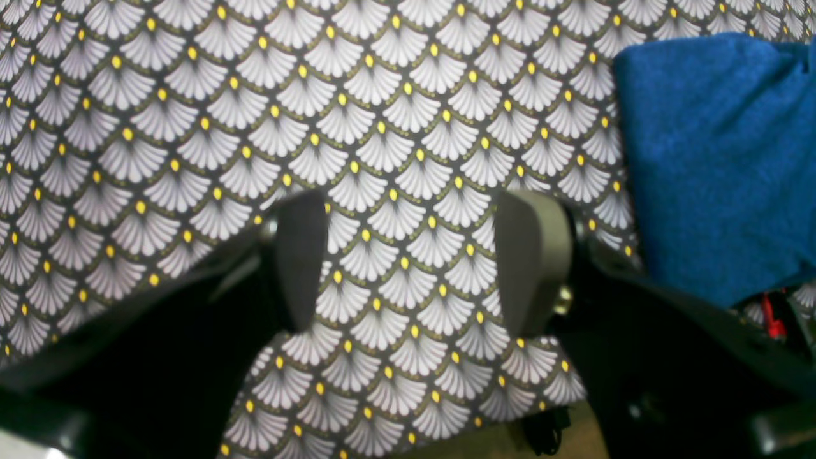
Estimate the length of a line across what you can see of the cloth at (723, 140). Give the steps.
Physical size ≈ 15.3 cm
Endpoints: (711, 36), (743, 299)
Size in the image = √((743 − 711)² + (299 − 36)²) = 265 px
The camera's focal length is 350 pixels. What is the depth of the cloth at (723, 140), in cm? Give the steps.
Distance from the camera = focal length × physical size / size in the image = 350 × 15.3 / 265 = 20.2 cm
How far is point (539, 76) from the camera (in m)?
0.209
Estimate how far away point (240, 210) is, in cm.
19.4
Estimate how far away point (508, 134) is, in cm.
20.6
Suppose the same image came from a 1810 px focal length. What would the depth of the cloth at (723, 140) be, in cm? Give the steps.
Distance from the camera = focal length × physical size / size in the image = 1810 × 15.3 / 265 = 104.5 cm
